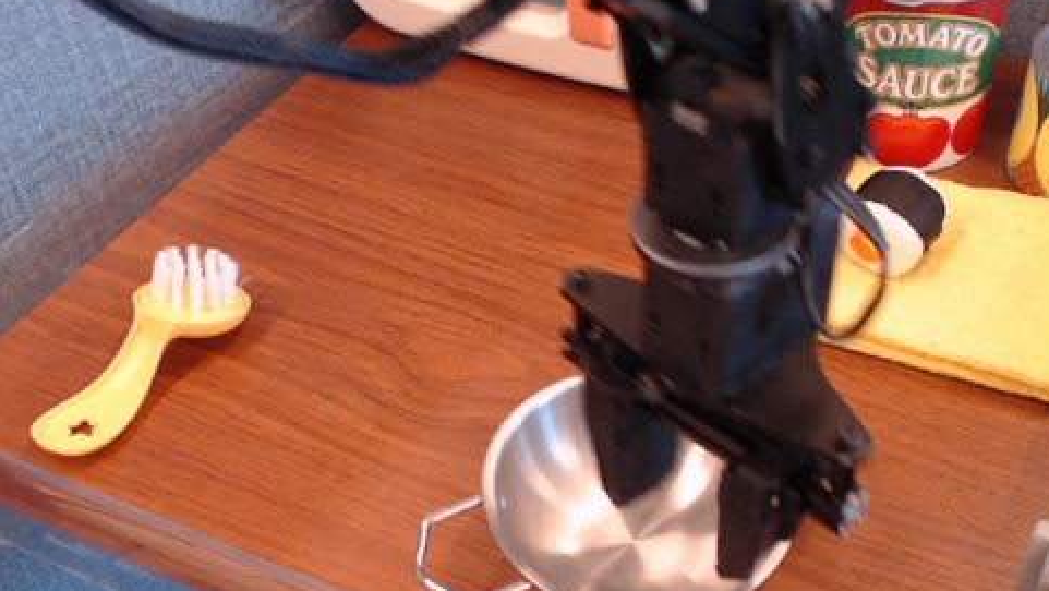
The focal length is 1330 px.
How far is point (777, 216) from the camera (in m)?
0.305
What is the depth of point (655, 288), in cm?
32.5
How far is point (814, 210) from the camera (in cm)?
31.7
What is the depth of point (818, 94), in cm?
28.2
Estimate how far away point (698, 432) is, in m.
0.357
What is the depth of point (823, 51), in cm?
26.8
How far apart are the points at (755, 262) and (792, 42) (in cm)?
5.8
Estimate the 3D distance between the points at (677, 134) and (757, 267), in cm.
3.5
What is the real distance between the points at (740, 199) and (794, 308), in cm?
5.3
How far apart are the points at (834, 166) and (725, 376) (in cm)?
5.9
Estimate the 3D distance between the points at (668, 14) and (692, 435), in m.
0.150
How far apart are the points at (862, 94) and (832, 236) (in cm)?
4.6
